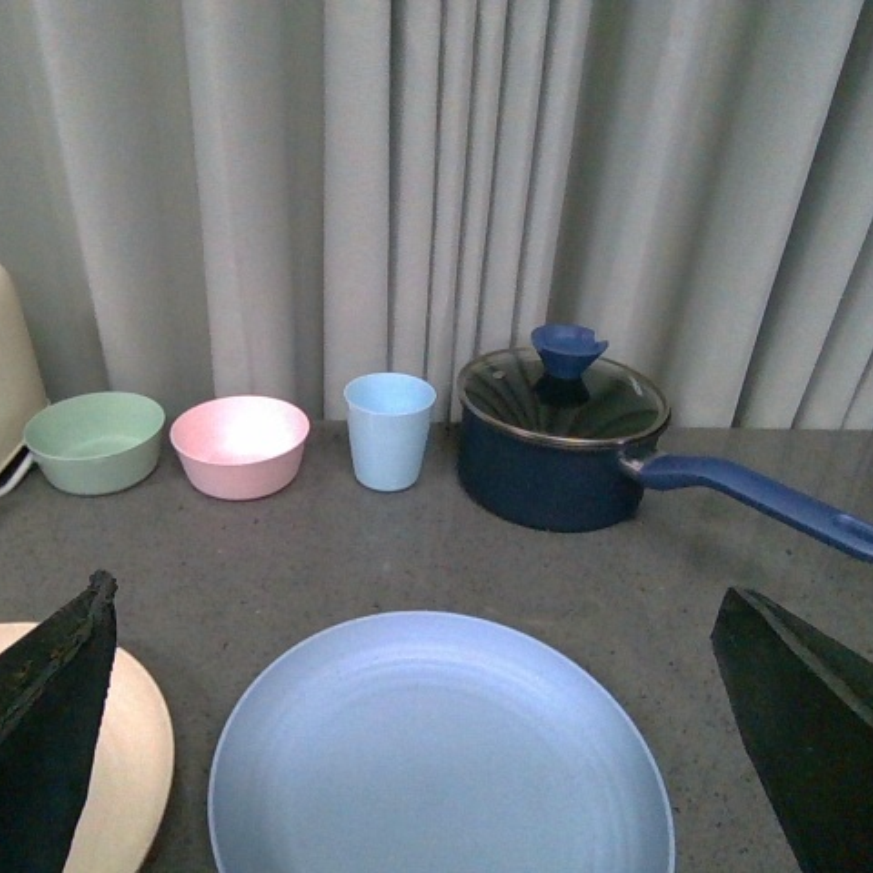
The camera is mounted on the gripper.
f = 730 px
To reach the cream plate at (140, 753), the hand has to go left.
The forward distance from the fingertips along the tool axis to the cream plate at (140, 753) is 16.7 cm.
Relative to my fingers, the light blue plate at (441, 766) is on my right.
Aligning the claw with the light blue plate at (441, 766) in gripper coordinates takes 4.0 cm right and 27.2 cm down.
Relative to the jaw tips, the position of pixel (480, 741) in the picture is lower.
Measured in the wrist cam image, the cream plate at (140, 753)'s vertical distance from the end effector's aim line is 25.7 cm down.
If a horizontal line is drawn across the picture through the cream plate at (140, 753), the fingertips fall above it.
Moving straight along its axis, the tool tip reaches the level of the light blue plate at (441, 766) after 17.2 cm.
